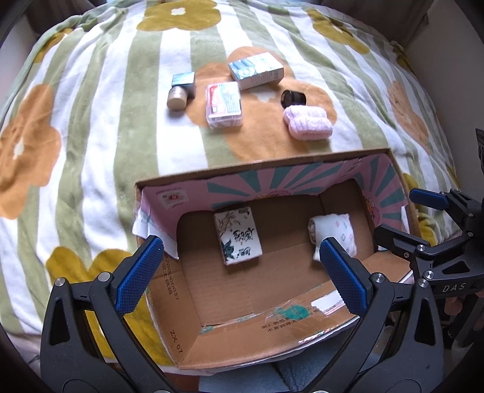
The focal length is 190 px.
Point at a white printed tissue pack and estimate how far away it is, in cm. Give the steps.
Location: (237, 239)
Endpoints: (231, 210), (244, 261)
Span in pixels = √((244 - 231)² + (261 - 210)²) = 53 px
Real span ≈ 6.7 cm
Distance from the camera = focal length · real span / span in pixels = 190 · 6.7 / 53 = 24.0 cm
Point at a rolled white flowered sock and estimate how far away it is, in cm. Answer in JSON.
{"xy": [332, 231], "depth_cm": 23.3}
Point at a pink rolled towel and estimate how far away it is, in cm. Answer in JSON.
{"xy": [309, 122], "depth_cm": 27.3}
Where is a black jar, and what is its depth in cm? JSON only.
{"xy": [292, 98], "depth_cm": 28.8}
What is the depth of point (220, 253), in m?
0.234
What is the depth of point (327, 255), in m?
0.097
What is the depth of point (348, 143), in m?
0.300
